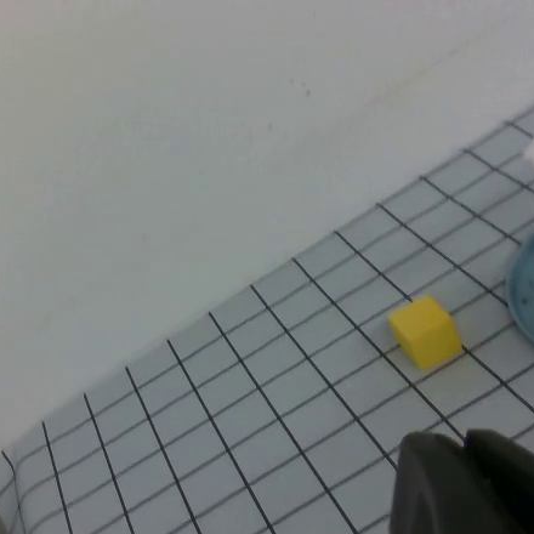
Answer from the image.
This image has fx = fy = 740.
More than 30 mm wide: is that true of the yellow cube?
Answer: yes
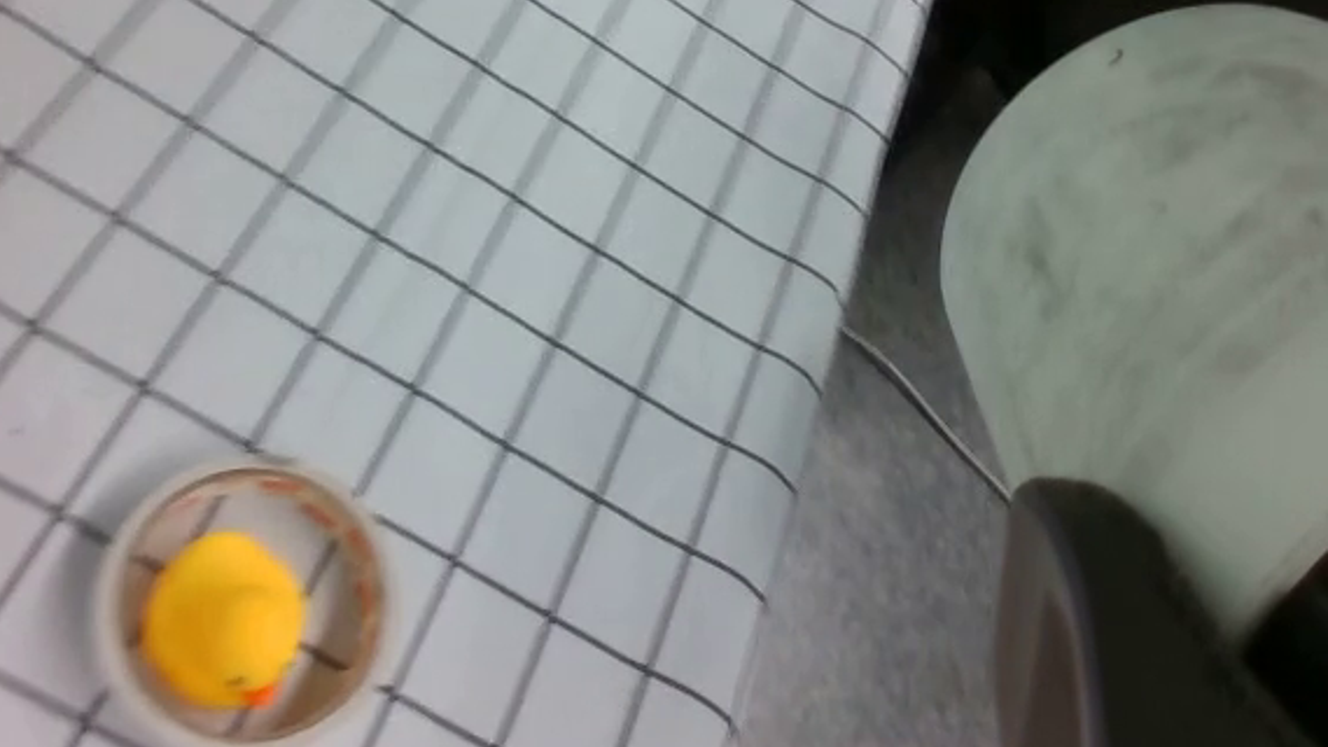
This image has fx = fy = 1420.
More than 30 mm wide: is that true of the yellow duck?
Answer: yes
